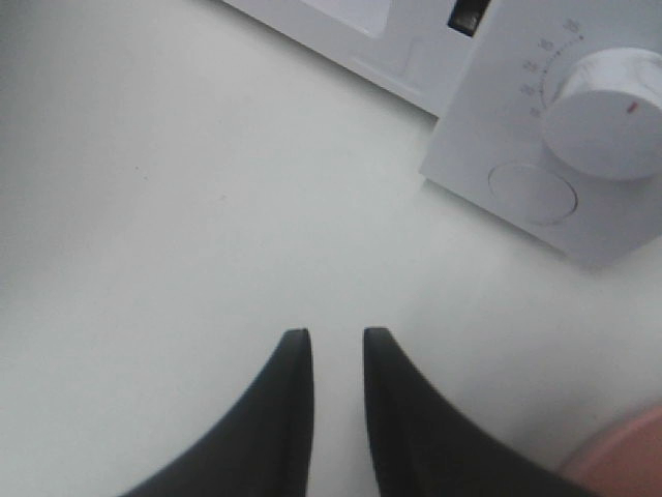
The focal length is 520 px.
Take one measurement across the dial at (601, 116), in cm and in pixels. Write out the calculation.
Real size ≈ 3.8 cm
Endpoints: (601, 50), (601, 177)
Apparent size = 177 - 50 = 127 px
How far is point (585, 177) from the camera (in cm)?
18.6
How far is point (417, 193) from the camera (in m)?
0.257
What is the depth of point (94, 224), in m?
0.236
